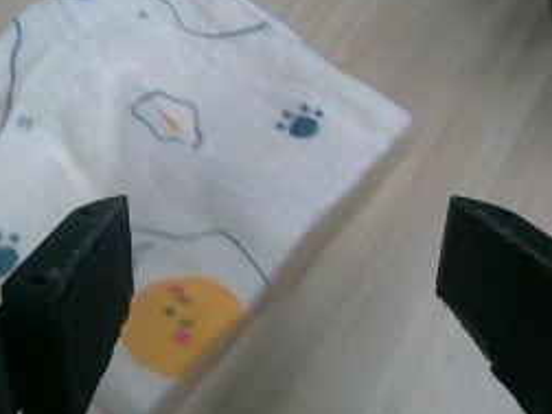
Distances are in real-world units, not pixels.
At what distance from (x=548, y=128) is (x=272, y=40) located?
0.124 m

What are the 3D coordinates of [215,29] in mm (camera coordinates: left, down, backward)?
(26, -76, -200)

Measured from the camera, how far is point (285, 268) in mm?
172

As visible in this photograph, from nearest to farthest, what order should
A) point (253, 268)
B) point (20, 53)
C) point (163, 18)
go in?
point (253, 268) → point (20, 53) → point (163, 18)

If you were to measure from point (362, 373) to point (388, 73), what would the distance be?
0.431 ft

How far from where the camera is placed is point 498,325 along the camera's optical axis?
0.086m

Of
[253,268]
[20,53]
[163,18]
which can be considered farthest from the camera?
[163,18]

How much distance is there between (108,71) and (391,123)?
0.369 ft

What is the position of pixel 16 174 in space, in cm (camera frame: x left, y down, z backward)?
(9.3, -1.2, -16.4)

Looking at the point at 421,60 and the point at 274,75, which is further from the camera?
the point at 421,60

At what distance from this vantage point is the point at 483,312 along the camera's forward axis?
90 millimetres

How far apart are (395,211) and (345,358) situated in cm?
5.9

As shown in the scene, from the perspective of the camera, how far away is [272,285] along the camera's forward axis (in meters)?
0.168

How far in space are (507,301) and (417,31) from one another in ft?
0.593

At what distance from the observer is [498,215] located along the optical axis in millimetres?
91

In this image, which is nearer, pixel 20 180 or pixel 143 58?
pixel 20 180

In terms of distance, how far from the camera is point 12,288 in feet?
0.209

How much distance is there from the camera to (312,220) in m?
0.163

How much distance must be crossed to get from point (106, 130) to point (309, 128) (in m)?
0.077

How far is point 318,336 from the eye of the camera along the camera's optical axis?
6.37 inches

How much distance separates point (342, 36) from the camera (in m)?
0.226

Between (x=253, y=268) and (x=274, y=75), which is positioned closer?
(x=253, y=268)

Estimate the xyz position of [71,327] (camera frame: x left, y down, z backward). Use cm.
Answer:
(3.0, 1.8, -6.9)
